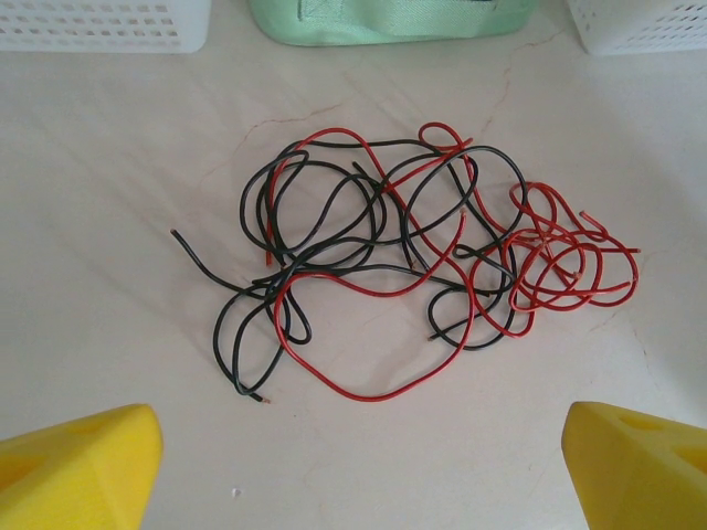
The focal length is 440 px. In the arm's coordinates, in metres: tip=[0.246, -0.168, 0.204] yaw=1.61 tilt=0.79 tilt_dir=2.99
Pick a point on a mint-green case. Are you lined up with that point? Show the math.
Mint-green case: pixel (305, 22)
Going straight down, the gripper lands at: (306, 415)
Gap right in the picture ≈ -0.011 m
Gap up in the picture ≈ 0.278 m
Picture right, in the arm's axes = (cos(yaw), sin(yaw)) = (cos(1.61), sin(1.61)) = (-0.039, 0.999)
Picture up, in the arm's axes = (-sin(yaw), cos(yaw)) = (-0.999, -0.039)
Move = gap right · picture right + gap up · picture up = -0.011 · (-0.039, 0.999) + 0.278 · (-0.999, -0.039) = (-0.277, -0.022) m
Goal = tip + move = (0.246, -0.168) + (-0.277, -0.022) = (-0.031, -0.190) m
Distance to move = √((-0.277)² + (-0.022)²) = 0.278 m
Lined up (within 0.02 m)? 0.278 ≥ 0.02, so no
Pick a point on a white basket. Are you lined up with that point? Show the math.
White basket: pixel (124, 27)
Going straight down, the gripper lands at: (306, 415)
Gap right in the picture ≈ -0.128 m
Gap up in the picture ≈ 0.239 m
Picture right, in the arm's axes = (cos(yaw), sin(yaw)) = (cos(1.61), sin(1.61)) = (-0.039, 0.999)
Picture up, in the arm's axes = (-sin(yaw), cos(yaw)) = (-0.999, -0.039)
Move = gap right · picture right + gap up · picture up = -0.128 · (-0.039, 0.999) + 0.239 · (-0.999, -0.039) = (-0.234, -0.137) m
Goal = tip + move = (0.246, -0.168) + (-0.234, -0.137) = (0.012, -0.305) m
Distance to move = √((-0.234)² + (-0.137)²) = 0.271 m
Lined up (within 0.02 m)? 0.271 ≥ 0.02, so no
